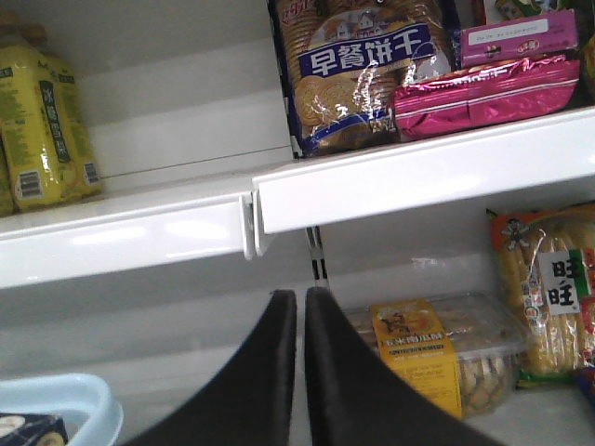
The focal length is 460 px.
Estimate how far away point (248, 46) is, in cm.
58.8
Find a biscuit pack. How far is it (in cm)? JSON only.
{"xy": [357, 71], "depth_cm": 48.5}
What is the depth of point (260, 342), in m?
0.088
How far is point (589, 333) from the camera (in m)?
0.511
